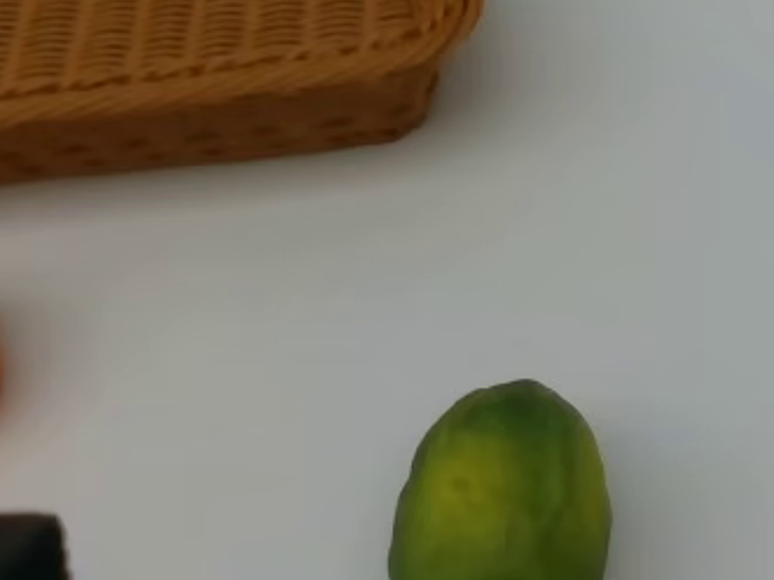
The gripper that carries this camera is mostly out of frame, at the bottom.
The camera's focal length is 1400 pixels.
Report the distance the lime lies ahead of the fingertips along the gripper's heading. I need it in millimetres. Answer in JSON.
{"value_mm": 203}

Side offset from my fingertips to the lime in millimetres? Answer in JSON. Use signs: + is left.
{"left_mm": 4}

